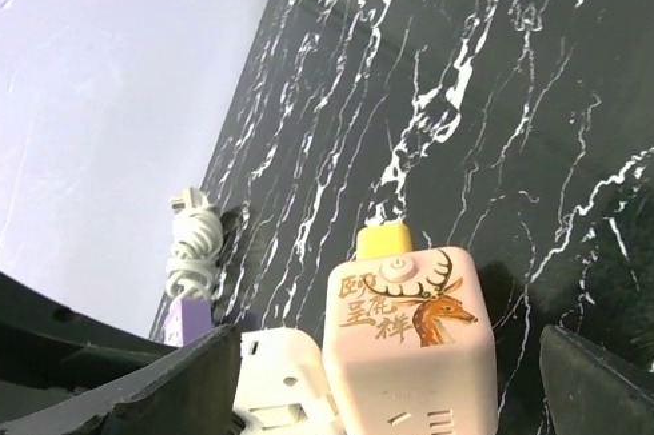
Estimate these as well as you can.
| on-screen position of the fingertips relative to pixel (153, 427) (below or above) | Above. |
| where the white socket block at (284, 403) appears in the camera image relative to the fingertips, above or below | Below. |
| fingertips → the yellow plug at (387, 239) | 9.7 cm. |
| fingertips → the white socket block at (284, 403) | 6.5 cm. |
